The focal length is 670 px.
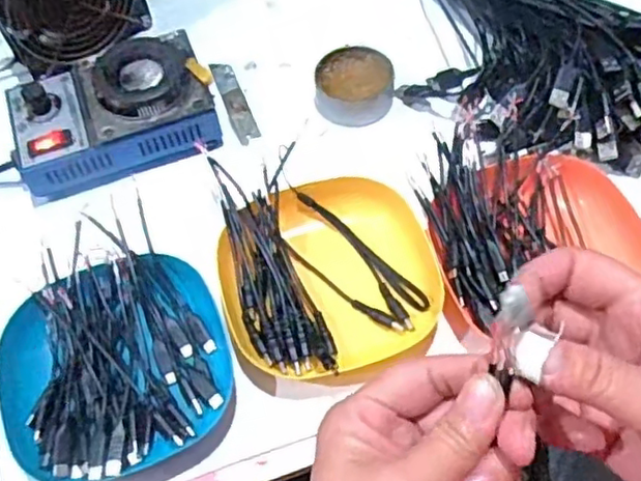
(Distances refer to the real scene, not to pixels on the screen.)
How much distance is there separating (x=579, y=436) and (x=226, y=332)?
0.761ft

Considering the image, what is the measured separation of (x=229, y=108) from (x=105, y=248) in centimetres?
17.0

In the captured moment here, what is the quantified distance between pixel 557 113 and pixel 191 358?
0.309 metres

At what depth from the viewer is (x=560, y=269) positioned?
27.6cm

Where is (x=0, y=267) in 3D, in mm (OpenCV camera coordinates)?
(-236, 20, 496)

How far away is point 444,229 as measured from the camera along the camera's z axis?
45.5 centimetres

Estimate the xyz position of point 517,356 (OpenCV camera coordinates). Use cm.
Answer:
(7.2, 4.2, 24.7)

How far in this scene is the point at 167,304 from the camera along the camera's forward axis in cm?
44.7

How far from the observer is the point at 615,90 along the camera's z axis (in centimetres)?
47.9

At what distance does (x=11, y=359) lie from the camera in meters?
0.424

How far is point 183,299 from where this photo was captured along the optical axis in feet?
1.469

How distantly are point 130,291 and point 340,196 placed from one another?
157 mm

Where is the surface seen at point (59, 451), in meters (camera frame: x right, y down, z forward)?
(-0.154, 0.124, 0.398)

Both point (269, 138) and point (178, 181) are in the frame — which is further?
point (269, 138)

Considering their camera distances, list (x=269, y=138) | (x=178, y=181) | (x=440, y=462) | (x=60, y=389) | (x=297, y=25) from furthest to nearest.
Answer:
1. (x=297, y=25)
2. (x=269, y=138)
3. (x=178, y=181)
4. (x=60, y=389)
5. (x=440, y=462)

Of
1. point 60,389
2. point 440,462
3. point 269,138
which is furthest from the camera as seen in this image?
point 269,138

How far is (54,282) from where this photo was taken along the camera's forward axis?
0.440 meters

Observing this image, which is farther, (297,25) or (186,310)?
(297,25)

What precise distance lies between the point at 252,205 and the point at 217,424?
0.486 ft

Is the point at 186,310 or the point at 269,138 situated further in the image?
the point at 269,138

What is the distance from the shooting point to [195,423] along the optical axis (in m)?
0.409

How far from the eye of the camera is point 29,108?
513mm

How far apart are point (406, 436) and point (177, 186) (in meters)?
0.268
